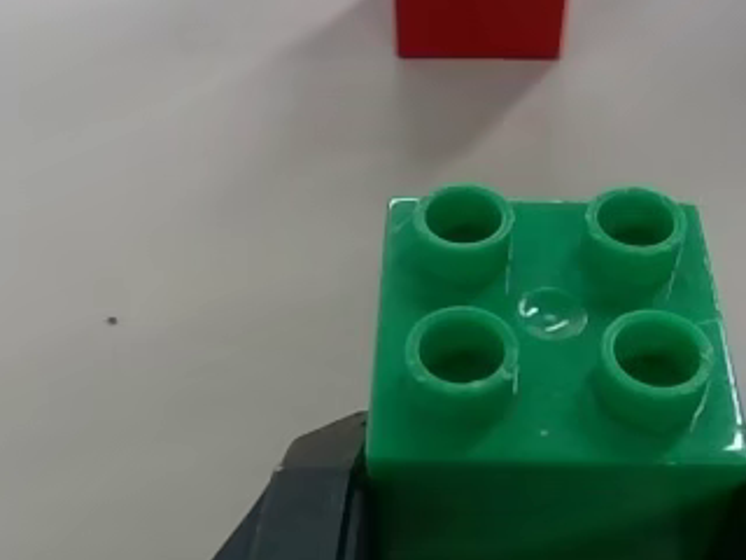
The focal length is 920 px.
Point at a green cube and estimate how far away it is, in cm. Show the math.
Location: (562, 453)
Edge pixels: (369, 413), (740, 417)
Size in the image = sqrt((740 - 369)^2 + (417 - 413)^2) = 371 px
Actual size: about 3.1 cm
Distance from the camera = focal length * actual size / size in the image = 920 * 3.1 / 371 = 7.7 cm
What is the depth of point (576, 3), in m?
0.180
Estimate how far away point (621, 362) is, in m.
0.081
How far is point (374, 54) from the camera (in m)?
0.176
